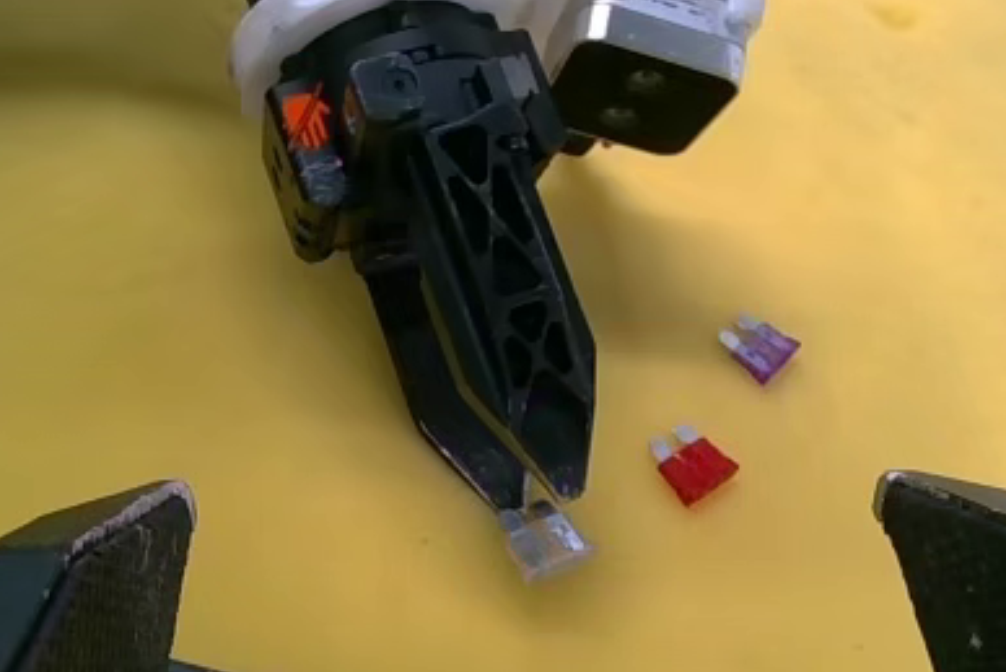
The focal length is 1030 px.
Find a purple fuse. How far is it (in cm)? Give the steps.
Pixel: (755, 346)
Opposite edges: (738, 322), (782, 366)
Span in pixels = √((782 − 738)² + (366 − 322)²) = 62 px
Physical span ≈ 1.7 cm
Distance from the camera = focal length × physical span / span in pixels = 1030 × 1.7 / 62 = 28.2 cm
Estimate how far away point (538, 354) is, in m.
0.199
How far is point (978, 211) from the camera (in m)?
0.349
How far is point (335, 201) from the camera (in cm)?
21.1
